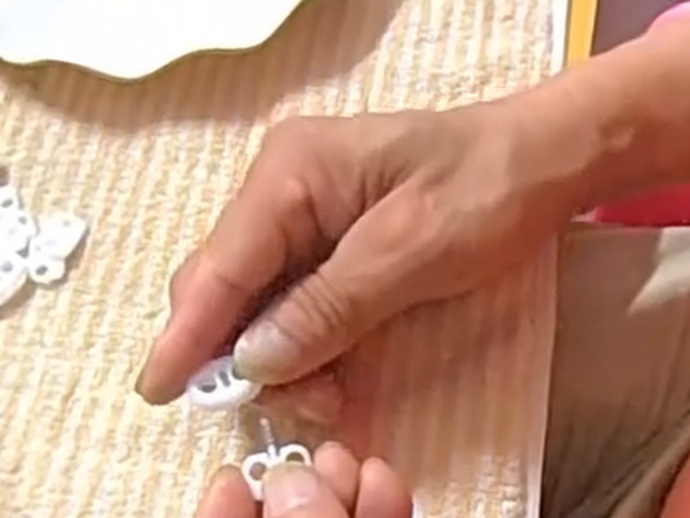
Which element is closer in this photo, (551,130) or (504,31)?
(551,130)

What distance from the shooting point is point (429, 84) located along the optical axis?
40.5 cm

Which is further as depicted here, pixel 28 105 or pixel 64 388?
pixel 28 105

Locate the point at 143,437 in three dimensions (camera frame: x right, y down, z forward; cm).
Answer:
(-6.4, 5.7, 34.1)

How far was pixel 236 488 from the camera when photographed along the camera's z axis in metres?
0.276

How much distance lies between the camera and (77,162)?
1.297 ft

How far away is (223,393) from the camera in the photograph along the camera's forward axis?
0.991 ft

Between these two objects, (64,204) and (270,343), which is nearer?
(270,343)

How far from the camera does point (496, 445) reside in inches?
12.99

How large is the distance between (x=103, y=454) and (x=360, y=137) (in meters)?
0.132

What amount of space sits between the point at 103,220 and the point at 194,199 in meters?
0.034

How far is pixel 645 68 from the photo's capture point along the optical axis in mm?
334

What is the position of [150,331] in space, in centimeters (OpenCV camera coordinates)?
(-6.6, 2.4, 36.0)

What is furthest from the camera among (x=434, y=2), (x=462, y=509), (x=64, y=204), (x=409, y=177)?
(x=434, y=2)

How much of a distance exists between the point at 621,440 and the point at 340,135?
6.53 inches

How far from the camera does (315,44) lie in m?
0.406

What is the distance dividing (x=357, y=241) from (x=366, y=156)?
0.024 metres

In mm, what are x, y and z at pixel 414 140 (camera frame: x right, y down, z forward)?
(19, -33, 295)

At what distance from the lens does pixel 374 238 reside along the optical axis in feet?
0.959

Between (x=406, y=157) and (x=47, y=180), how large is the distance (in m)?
0.161

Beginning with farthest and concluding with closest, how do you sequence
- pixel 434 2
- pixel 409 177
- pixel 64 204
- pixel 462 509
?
pixel 434 2
pixel 64 204
pixel 462 509
pixel 409 177

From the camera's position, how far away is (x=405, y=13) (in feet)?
1.397

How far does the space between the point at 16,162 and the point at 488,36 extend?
18.8 cm
